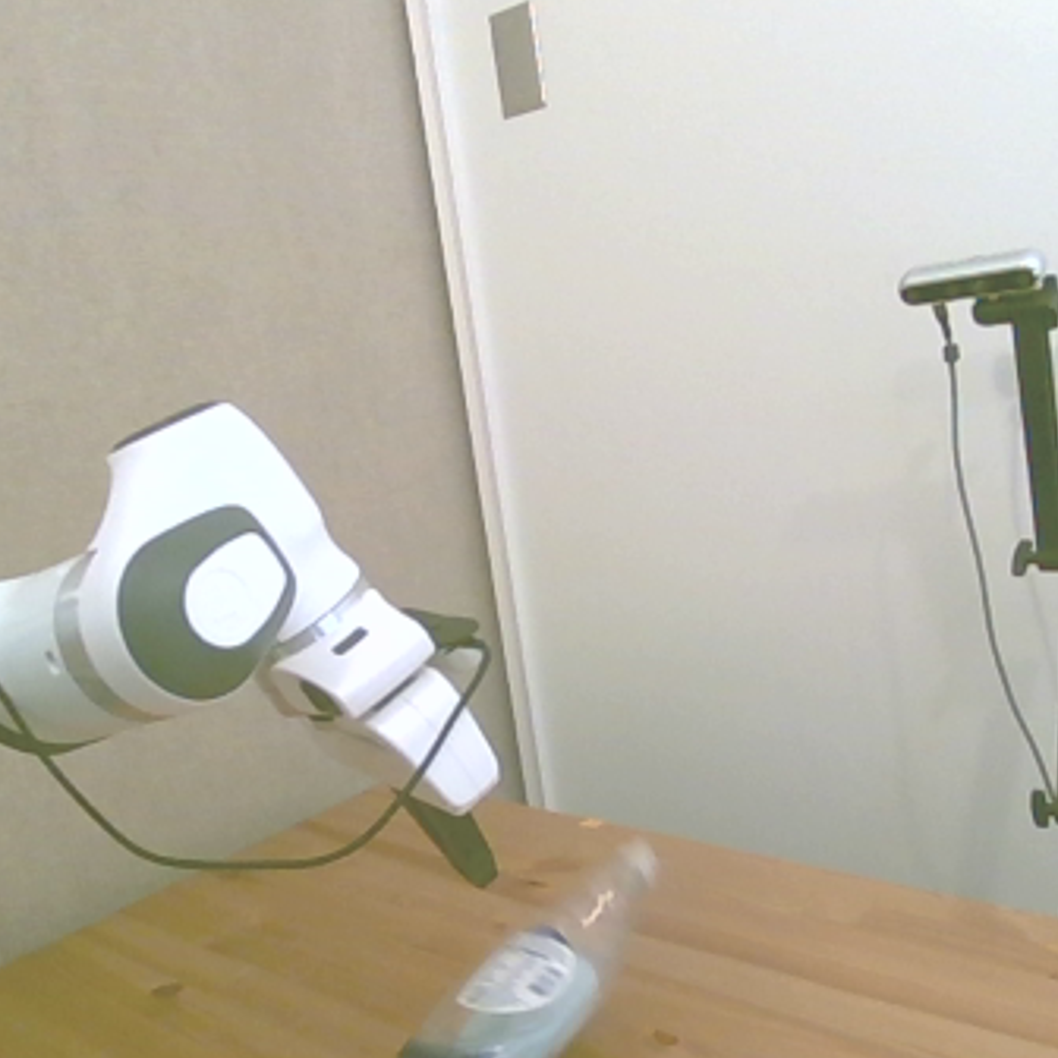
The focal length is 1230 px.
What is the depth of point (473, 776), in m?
0.680
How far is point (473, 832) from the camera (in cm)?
78.3
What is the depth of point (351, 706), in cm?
65.4
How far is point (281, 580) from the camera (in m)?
0.640
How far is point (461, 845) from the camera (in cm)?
77.9
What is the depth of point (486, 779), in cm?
68.4
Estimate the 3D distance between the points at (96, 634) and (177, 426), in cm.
12.2
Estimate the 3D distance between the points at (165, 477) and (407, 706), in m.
0.172
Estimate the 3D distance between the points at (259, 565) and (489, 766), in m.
0.166
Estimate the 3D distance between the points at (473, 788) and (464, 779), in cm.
0.8
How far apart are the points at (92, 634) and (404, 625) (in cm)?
16.5
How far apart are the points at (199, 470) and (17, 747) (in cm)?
18.2
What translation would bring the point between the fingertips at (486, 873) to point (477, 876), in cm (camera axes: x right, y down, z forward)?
-0.5, 0.0, -1.3
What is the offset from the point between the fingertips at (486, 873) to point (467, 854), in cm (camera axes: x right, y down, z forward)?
-1.0, -1.6, -2.3
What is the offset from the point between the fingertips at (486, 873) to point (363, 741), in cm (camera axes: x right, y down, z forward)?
-6.8, -9.2, -6.9
